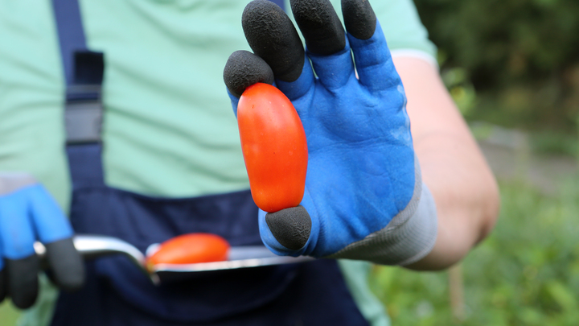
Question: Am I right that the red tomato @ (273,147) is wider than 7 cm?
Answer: nope

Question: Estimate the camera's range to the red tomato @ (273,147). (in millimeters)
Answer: About 418 mm.

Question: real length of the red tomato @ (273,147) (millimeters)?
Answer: Roughly 83 mm at its longest.

